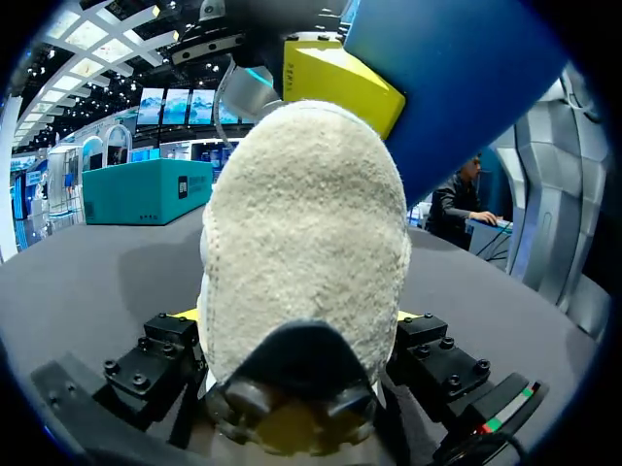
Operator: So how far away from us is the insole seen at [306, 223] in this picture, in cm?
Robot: 4.7 cm
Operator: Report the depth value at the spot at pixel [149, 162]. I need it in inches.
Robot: 12.2 in
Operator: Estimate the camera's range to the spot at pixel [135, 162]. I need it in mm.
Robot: 303 mm
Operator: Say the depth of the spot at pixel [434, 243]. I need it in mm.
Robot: 357 mm
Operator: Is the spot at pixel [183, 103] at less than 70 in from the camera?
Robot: No
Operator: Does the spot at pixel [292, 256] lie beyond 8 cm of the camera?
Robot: No
